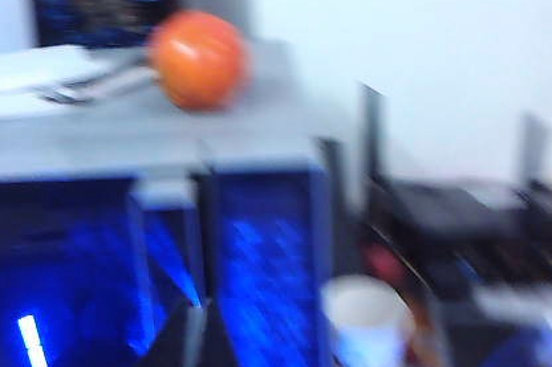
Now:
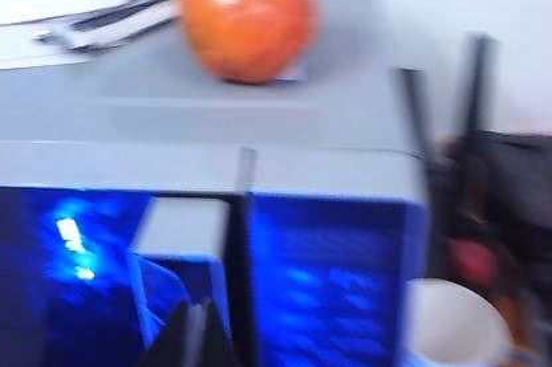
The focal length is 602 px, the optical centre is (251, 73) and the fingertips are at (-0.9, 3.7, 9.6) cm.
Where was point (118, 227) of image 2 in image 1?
[114, 205]
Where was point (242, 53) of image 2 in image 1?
[197, 85]
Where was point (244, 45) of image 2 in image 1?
[199, 79]
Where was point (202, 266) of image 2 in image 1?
[183, 213]
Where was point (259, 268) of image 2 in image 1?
[219, 224]
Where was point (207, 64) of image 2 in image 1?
[173, 102]
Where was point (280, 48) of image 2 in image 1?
[224, 81]
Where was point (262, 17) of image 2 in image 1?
[210, 60]
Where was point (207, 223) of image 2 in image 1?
[183, 188]
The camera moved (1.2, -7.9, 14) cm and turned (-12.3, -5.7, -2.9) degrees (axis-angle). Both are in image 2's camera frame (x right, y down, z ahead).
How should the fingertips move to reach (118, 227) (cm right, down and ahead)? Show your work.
Same point in image 1: (114, 205)
Lens distortion: small
Corrected for the turn = (114, 205) rotated by (12.3, 5.7, 2.9) degrees = (175, 67)
Shift in y = 67 − 227 = -160 px
Pixels from centre = 67 − 73 = -6 px
Depth = (focal length × move down − pixels from centre × move ahead) / shift = (602 × (-7.9) − (-6) × 14) / (-160) = (-4755.8 − (-84)) / (-160) = -4671.8 / (-160) = 29.2 cm
Right of the camera = (x − centre x) × depth / focal length = (118 − 251) × 29.2 / 602 = -6.5 cm
Down from the camera = (y − centre y) × depth / focal length = (227 − 73) × 29.2 / 602 = 7.5 cm
Offset = (right, down, depth) − fingertips = (-6.5, 7.5, 29.2) − (-0.9, 3.7, 9.6) = (-5.6, 3.8, 19.6) cm
Between the fingers? no
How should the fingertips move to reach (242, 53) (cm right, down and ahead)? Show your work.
Same point in image 1: (197, 85)
Lens distortion: small
Corrected for the turn = (197, 85) rotated by (12.3, 5.7, 2.9) degrees = (260, -47)
Shift in y = -47 − 53 = -100 px
Pixels from centre = -47 − 73 = -120 px
Depth = (focal length × move down − pixels from centre × move ahead) / shift = (602 × (-7.9) − (-120) × 14) / (-100) = (-4755.8 − (-1680)) / (-100) = -3075.8 / (-100) = 30.8 cm
Right of the camera = (x − centre x) × depth / focal length = (242 − 251) × 30.8 / 602 = -0.5 cm
Down from the camera = (y − centre y) × depth / focal length = (53 − 73) × 30.8 / 602 = -1.0 cm
Offset = (right, down, depth) − fingertips = (-0.5, -1.0, 30.8) − (-0.9, 3.7, 9.6) = (0.4, -4.7, 21.2) cm
Between the fingers? no
